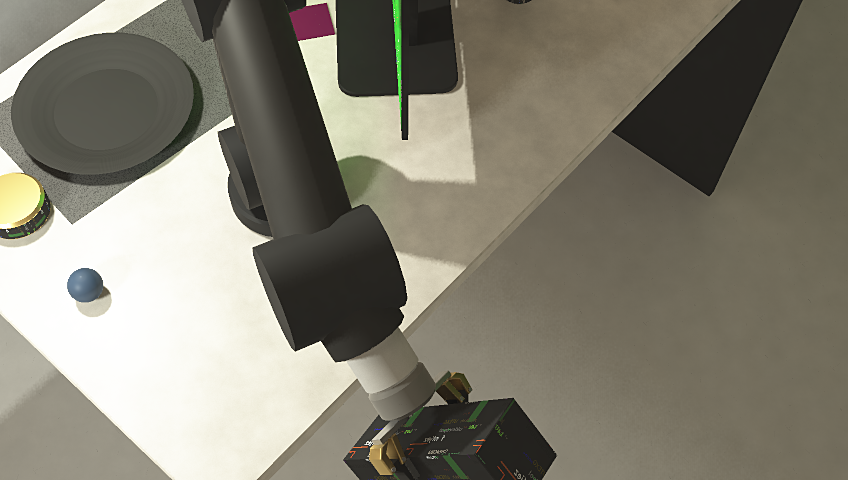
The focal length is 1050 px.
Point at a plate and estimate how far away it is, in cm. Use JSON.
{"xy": [102, 103], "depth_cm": 144.7}
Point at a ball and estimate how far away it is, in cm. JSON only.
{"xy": [85, 285], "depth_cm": 126.2}
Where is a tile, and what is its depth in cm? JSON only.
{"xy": [312, 22], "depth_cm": 153.3}
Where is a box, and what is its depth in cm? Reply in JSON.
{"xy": [463, 443], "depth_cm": 94.7}
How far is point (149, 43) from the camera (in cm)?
148.3
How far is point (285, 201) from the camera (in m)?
0.97
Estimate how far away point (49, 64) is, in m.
1.46
